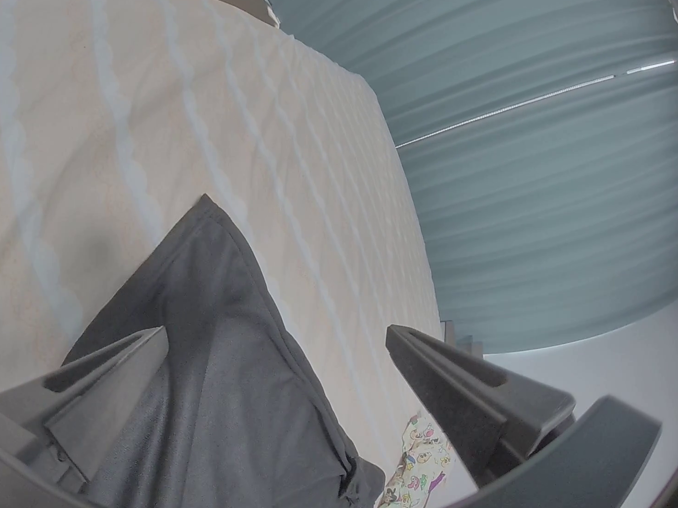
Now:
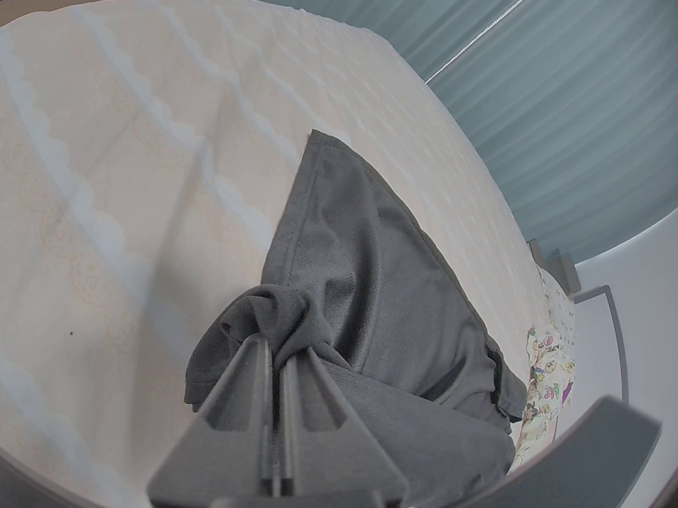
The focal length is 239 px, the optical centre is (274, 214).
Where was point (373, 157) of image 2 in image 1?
[275, 237]
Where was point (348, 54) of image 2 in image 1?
[317, 101]
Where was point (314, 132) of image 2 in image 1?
[204, 198]
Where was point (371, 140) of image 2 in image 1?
[285, 214]
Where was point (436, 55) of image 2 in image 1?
[417, 125]
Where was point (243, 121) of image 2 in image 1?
[105, 172]
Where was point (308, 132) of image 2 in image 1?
[196, 197]
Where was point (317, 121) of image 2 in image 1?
[217, 182]
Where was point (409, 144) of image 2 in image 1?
[337, 221]
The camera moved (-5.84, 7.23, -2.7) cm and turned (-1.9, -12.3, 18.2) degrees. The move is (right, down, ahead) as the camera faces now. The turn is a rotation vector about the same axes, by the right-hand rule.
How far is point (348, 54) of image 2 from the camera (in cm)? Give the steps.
In image 1: (317, 101)
Lens distortion: too large to triangulate
Estimated depth: about 42.7 cm
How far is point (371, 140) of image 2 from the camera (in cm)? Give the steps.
In image 1: (285, 214)
Lens distortion: too large to triangulate
Estimated depth: about 28.5 cm
